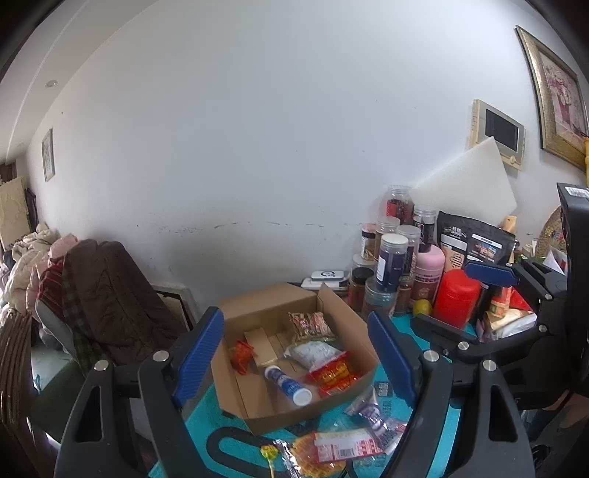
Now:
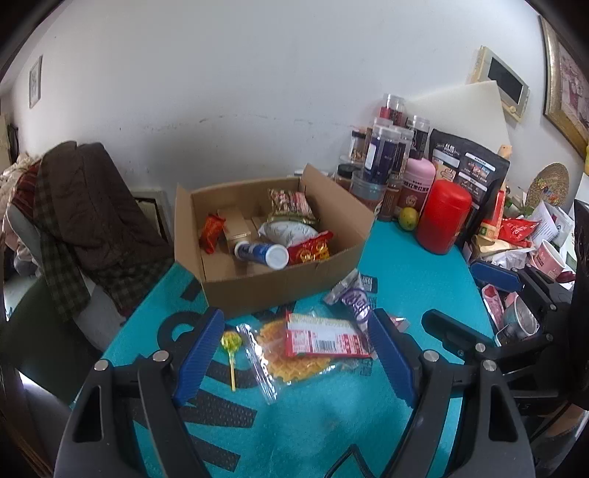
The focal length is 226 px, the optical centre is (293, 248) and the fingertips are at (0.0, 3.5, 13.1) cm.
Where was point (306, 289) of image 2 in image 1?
[329, 405]
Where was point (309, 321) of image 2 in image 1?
[331, 436]
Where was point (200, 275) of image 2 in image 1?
[240, 409]
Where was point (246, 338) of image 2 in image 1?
[282, 448]
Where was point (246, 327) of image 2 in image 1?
[281, 442]
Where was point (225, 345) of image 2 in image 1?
[265, 455]
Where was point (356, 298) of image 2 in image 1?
[370, 413]
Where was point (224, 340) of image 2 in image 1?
[264, 452]
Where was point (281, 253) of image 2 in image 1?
[306, 394]
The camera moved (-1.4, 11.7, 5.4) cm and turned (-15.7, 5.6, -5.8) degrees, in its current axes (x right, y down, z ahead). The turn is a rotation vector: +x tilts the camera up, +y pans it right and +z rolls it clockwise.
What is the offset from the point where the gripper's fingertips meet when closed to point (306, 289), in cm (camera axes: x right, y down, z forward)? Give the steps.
Match in image 1: (329, 405)
Lens distortion: too large to triangulate
Estimated depth ~ 31.9 cm
Right of the camera = (x - centre x) * depth / focal length = (306 - 293) * 31.9 / 226 = 1.8 cm
Down from the camera = (y - centre y) * depth / focal length = (289 - 248) * 31.9 / 226 = 5.8 cm
From the fingertips = (right, down, depth) - fingertips = (1.8, 5.8, 31.9) - (0.0, 3.5, 13.1) = (1.8, 2.3, 18.8) cm
Between the fingers? no
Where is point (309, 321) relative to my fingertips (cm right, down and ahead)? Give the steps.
Match in image 1: (331, 436)
Lens distortion: too large to triangulate
Estimated depth ~ 26.0 cm
Right of the camera ~ 1.9 cm
Down from the camera ~ 8.7 cm
From the fingertips = (right, down, depth) - fingertips = (1.9, 8.7, 26.0) - (0.0, 3.5, 13.1) = (1.9, 5.2, 12.9) cm
Between the fingers? no
